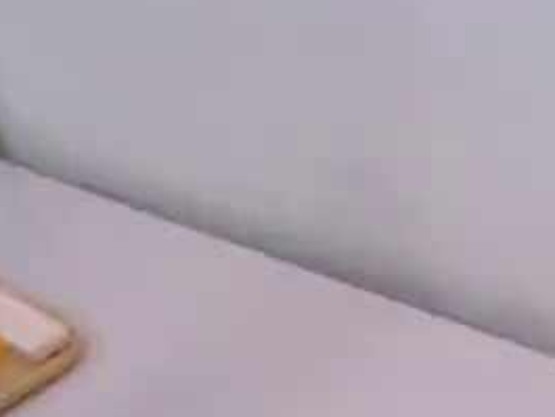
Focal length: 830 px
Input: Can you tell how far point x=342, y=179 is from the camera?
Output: Around 60 centimetres.
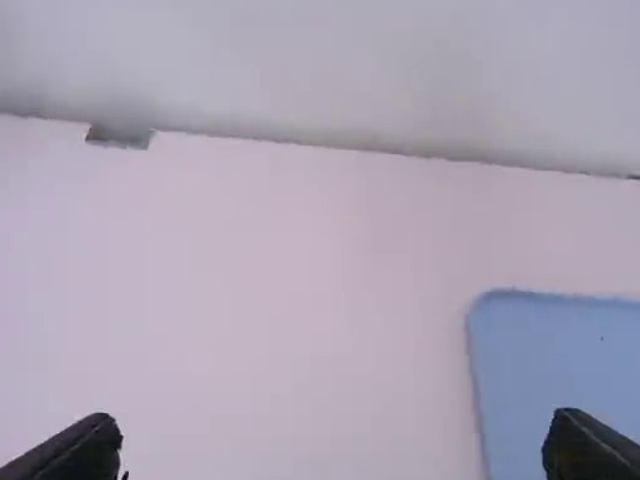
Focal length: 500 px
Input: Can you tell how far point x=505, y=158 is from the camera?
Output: Around 55 centimetres.
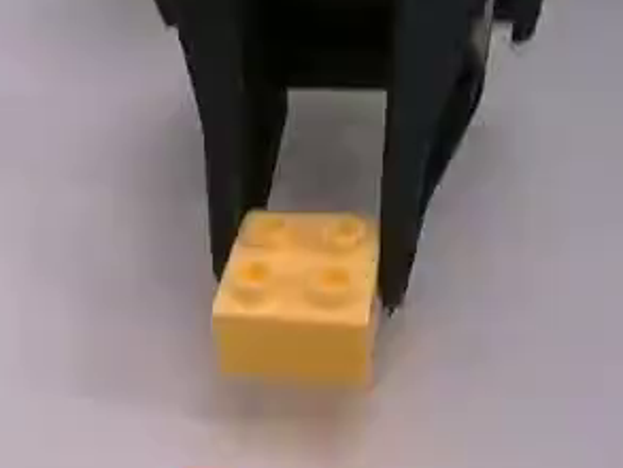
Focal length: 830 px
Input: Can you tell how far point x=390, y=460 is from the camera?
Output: Around 19 centimetres.
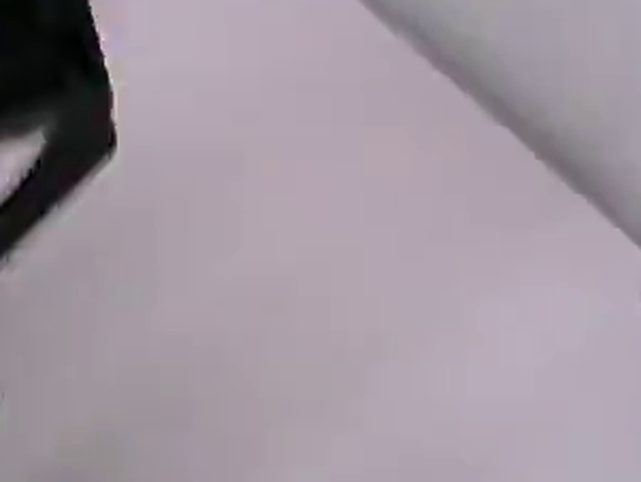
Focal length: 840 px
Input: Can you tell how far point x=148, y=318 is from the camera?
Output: Around 38 centimetres.
